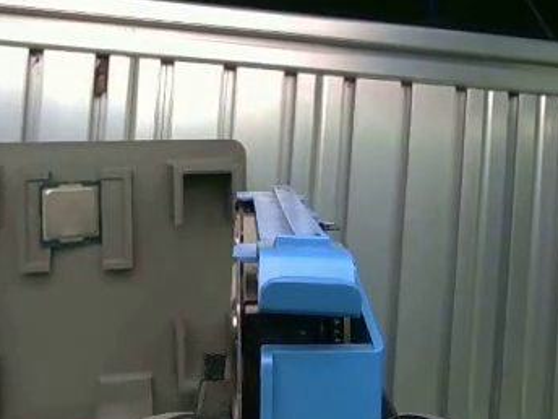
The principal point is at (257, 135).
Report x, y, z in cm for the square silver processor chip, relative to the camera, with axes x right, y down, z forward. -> -10.9, 4.2, 37.8
